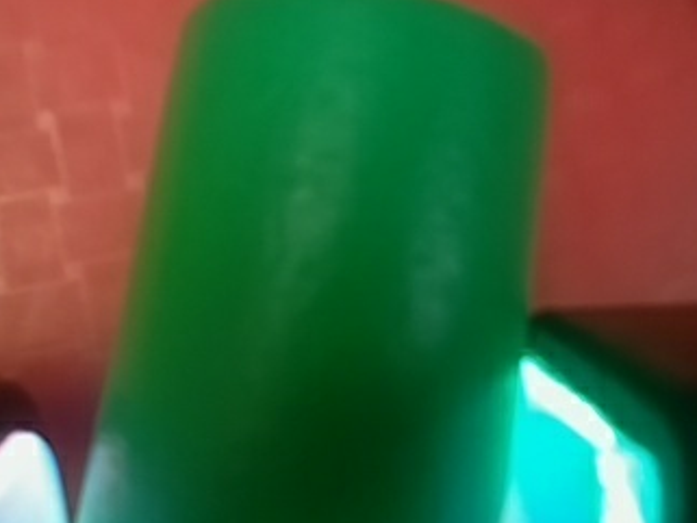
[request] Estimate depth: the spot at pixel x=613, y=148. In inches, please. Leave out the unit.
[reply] 4.1
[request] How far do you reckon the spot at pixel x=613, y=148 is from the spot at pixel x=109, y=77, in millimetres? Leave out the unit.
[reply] 72
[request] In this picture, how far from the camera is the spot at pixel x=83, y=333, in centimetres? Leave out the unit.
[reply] 9.5
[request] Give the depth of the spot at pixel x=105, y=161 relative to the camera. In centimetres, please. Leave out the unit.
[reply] 9.6
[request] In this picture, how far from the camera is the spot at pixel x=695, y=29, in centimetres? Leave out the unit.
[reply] 10.5
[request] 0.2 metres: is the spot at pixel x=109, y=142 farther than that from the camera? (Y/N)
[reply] N.
